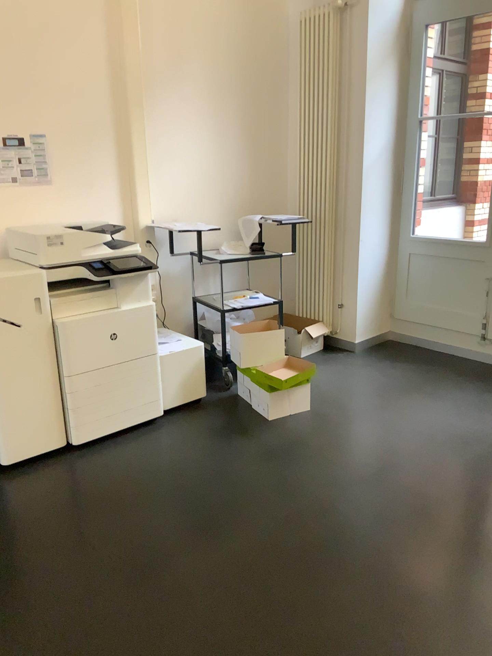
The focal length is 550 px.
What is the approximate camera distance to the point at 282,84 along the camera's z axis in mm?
4480

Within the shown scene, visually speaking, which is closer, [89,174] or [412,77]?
[89,174]

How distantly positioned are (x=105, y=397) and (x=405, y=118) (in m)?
3.11

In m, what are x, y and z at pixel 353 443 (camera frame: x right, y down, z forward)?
(0.60, 0.67, 3.00)

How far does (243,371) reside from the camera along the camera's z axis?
348 cm

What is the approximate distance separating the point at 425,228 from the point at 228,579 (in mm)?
3400

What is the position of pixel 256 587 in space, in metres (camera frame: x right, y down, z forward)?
(0.04, 0.97, 1.98)

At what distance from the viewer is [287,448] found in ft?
9.71

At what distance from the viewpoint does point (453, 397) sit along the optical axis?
354 centimetres

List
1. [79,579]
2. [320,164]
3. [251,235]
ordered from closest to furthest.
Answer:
[79,579]
[251,235]
[320,164]

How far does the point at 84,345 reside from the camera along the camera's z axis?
9.66 feet

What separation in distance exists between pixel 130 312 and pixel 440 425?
6.23ft

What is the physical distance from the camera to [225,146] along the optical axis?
13.9ft

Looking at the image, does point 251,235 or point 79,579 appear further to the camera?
point 251,235

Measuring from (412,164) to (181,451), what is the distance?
116 inches

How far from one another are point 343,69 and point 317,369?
2244 mm

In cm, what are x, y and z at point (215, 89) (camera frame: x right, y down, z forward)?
(-22, -173, 407)

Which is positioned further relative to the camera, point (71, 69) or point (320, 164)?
point (320, 164)

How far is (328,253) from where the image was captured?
4461 mm

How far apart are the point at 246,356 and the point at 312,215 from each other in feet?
5.47

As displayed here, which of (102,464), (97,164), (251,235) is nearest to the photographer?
(102,464)

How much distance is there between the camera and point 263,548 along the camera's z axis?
2.18 metres

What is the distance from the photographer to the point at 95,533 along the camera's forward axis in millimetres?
2289
